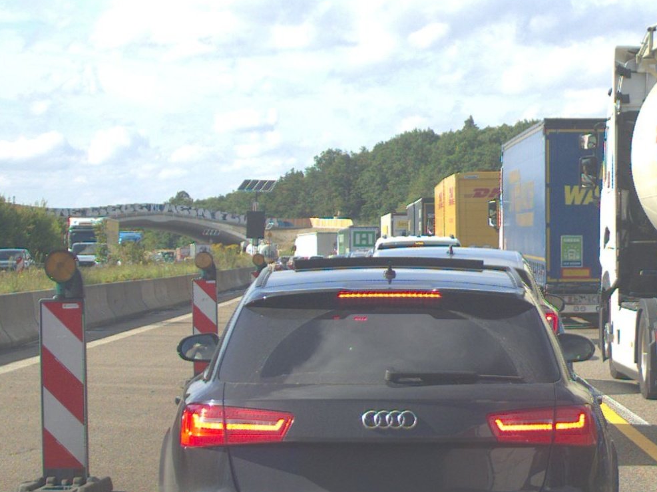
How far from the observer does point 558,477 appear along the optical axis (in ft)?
27.8

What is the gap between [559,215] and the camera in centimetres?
4264

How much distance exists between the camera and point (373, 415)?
8.46 meters

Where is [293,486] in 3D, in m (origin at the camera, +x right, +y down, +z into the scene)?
(-0.13, 0.89, 8.45)

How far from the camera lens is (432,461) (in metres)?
8.48

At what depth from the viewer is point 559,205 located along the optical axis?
140ft

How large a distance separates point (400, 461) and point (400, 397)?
24 centimetres

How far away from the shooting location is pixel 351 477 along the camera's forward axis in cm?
851

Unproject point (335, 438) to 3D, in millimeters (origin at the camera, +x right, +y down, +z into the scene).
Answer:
(24, 712, 8490)

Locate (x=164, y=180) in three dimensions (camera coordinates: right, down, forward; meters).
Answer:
(-1.00, -0.40, 14.00)

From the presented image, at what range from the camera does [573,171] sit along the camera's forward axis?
138ft

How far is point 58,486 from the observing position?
1382cm

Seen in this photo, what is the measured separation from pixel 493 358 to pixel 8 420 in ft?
40.0

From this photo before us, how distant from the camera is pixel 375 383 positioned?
850 centimetres

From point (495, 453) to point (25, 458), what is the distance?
8.82m
